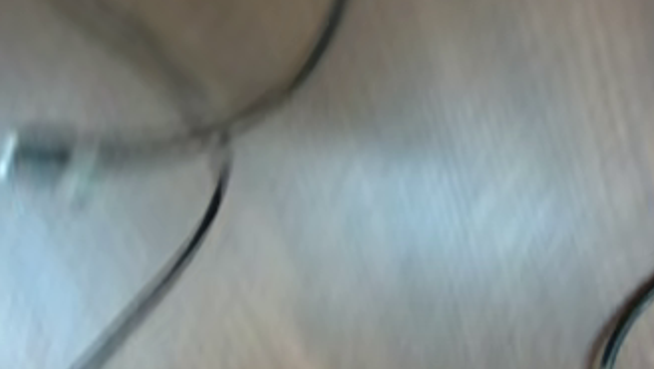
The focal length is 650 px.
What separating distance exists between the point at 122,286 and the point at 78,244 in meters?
0.03

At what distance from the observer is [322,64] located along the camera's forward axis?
25.8 cm

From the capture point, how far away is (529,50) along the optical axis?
26.2 cm

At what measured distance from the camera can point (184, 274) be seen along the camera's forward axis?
27.6 cm

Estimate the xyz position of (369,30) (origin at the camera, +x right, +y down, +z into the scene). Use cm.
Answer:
(1.6, -6.0, 25.6)

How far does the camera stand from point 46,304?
0.905 ft

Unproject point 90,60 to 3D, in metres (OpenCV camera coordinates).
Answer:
(-0.095, -0.050, 0.253)

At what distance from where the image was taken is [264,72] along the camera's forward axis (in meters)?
0.26

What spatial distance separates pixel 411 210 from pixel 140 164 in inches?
4.50

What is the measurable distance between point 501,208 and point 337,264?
7.2 cm

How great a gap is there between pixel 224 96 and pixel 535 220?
13.8 centimetres

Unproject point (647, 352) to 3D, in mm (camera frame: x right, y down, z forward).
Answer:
(139, 73, 295)

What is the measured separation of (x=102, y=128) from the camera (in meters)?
0.26

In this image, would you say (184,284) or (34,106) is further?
(184,284)

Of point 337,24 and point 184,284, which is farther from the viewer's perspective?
point 184,284

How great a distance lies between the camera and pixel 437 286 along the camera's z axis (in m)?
0.28

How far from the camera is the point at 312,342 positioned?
0.29m

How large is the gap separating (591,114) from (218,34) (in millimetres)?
152

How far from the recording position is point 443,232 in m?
0.28

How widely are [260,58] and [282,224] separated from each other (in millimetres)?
69

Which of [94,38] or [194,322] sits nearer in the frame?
[94,38]
